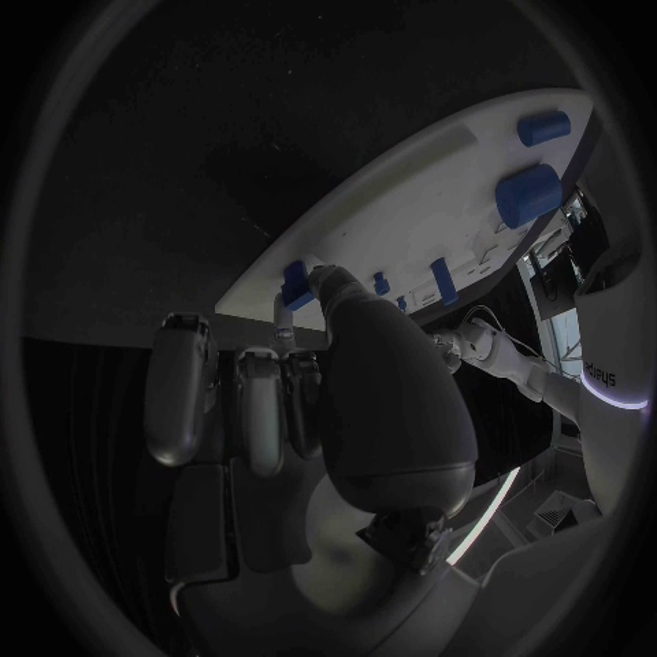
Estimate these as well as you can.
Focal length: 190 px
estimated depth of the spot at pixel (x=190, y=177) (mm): 63
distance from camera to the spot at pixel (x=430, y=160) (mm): 69
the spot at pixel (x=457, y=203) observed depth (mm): 94
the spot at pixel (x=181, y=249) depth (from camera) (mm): 95
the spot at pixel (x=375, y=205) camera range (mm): 87
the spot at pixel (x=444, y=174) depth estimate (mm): 72
